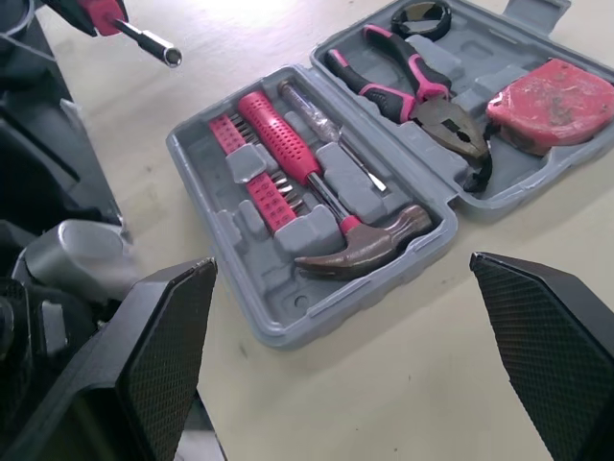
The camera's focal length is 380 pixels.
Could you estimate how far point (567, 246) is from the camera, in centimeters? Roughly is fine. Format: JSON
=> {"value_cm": 19}
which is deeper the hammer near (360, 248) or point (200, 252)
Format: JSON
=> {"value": "point (200, 252)"}
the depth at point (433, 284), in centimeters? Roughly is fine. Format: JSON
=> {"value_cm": 20}
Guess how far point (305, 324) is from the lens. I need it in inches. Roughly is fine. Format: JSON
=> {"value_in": 7}
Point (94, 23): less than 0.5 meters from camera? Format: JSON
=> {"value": true}
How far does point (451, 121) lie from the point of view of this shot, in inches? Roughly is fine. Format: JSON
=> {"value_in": 9}
